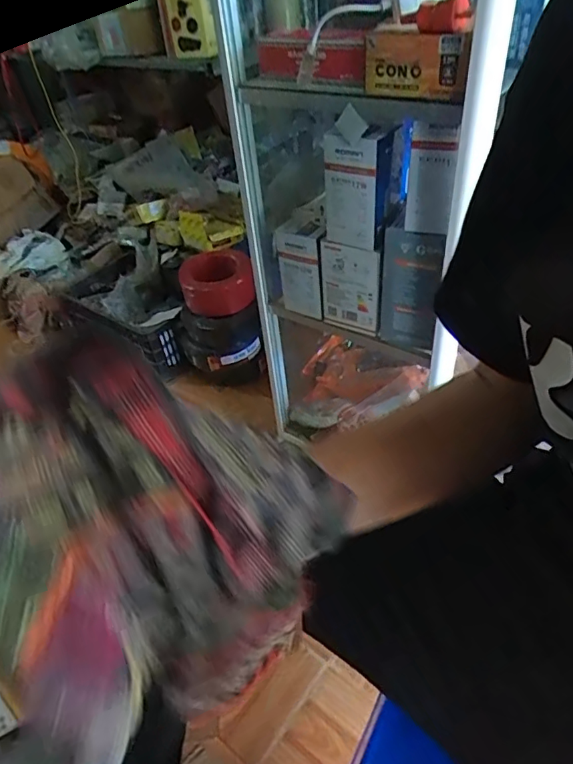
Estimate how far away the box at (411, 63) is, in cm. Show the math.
Edge pixels: (365, 63), (468, 63)
Actual size ≈ 11.8 cm
Size in the image = 468 - 365 = 103 px
Focal length ≈ 510 px
Distance = focal length × actual size / size in the image = 510 × 11.8 / 103 = 58.4 cm
